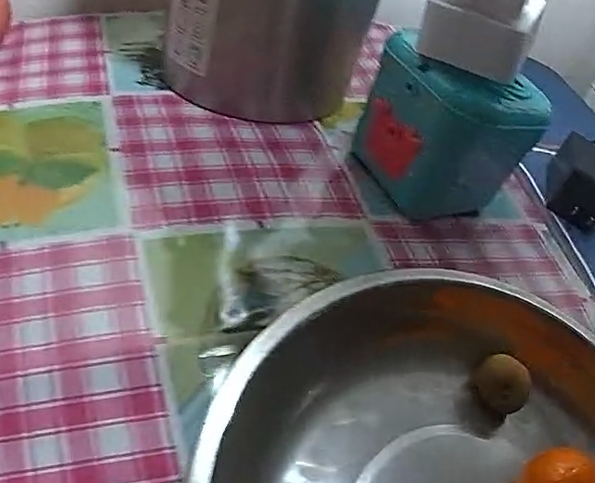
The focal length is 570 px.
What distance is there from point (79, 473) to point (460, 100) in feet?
0.76

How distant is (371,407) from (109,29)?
335 mm

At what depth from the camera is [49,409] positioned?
19.4cm

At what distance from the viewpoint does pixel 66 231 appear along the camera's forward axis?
0.25 m

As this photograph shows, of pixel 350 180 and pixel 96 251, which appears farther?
pixel 350 180

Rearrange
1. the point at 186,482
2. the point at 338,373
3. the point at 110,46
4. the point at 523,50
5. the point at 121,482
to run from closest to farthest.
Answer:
the point at 186,482, the point at 121,482, the point at 338,373, the point at 523,50, the point at 110,46

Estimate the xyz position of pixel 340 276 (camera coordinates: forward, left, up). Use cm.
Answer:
(27.5, -2.1, -1.7)

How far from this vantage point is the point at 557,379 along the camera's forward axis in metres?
0.25

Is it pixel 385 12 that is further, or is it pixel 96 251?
pixel 385 12

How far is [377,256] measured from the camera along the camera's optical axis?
0.29 metres

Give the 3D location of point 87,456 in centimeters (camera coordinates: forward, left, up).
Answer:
(18.5, 7.6, -7.5)

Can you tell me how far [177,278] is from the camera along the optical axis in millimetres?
250

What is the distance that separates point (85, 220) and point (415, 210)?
0.17 m

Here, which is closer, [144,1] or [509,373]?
[509,373]

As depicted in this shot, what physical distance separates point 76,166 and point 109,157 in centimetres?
1.8

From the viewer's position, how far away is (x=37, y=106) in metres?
0.32

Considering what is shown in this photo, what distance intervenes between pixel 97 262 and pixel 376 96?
17.1 cm

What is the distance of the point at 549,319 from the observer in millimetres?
250

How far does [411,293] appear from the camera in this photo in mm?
240

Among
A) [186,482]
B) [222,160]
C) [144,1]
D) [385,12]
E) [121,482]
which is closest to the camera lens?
[186,482]

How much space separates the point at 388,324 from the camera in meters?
0.24

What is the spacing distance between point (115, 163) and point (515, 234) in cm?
23.6

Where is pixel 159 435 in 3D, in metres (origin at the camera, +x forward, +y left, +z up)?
(0.198, 0.051, -0.071)
